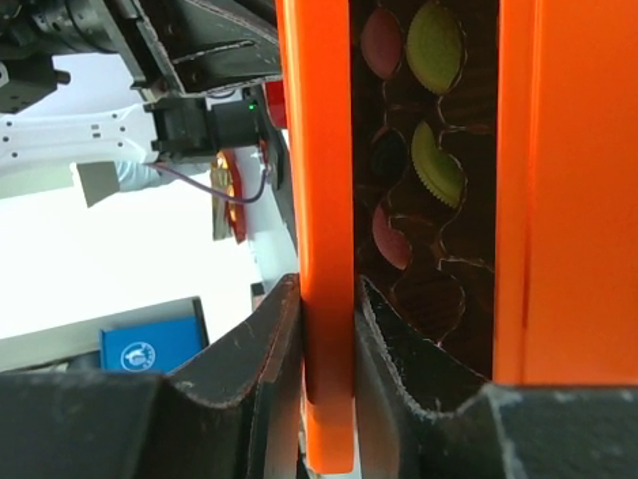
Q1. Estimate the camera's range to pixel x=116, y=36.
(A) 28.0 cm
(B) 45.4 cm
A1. (A) 28.0 cm

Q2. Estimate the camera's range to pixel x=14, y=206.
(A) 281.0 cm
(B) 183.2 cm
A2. (A) 281.0 cm

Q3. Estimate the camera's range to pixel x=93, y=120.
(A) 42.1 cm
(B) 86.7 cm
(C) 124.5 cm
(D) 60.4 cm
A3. (D) 60.4 cm

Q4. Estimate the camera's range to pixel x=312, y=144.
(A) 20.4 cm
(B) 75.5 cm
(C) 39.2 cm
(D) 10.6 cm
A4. (D) 10.6 cm

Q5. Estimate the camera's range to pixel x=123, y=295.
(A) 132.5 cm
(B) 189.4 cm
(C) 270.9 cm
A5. (C) 270.9 cm

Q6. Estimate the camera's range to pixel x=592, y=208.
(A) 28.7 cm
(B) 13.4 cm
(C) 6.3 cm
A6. (B) 13.4 cm

